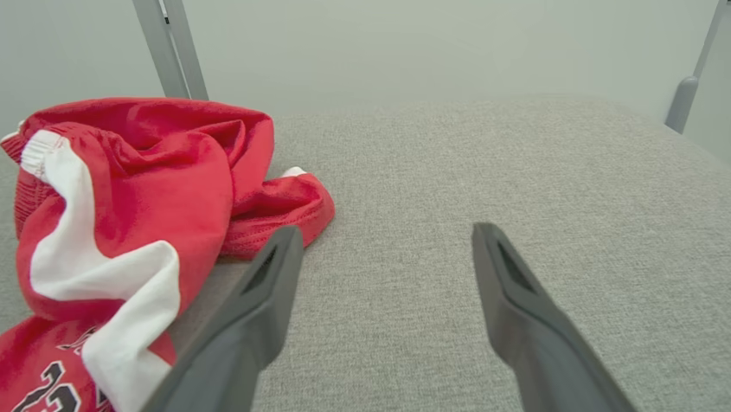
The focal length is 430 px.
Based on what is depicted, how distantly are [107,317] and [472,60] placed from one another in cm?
73.7

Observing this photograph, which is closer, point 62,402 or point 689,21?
point 62,402

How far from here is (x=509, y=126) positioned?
39.7cm

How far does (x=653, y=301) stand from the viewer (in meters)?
0.223

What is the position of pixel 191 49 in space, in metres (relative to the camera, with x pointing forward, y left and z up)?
(0.733, 0.297, 0.268)

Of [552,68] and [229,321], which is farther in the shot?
[552,68]

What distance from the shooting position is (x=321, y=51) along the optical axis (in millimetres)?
748

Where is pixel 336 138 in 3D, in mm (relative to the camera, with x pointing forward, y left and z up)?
(386, 26, 60)

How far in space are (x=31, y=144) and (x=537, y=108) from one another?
16.55 inches

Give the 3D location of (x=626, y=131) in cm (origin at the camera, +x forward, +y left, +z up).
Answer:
(39.2, -24.4, 6.9)

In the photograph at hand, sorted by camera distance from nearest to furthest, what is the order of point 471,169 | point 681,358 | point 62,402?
point 62,402
point 681,358
point 471,169

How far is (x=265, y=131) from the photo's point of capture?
0.967ft

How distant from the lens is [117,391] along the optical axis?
0.159m

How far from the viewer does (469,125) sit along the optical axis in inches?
15.84

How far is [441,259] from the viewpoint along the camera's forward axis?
251mm

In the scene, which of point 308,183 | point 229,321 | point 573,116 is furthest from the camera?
point 573,116

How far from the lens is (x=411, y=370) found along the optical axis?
198mm

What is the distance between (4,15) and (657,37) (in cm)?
113.9

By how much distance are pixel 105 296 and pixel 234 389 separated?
0.143 m

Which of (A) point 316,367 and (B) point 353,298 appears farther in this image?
(B) point 353,298

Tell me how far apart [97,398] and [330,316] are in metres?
0.105

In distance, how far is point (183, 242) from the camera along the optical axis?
198mm
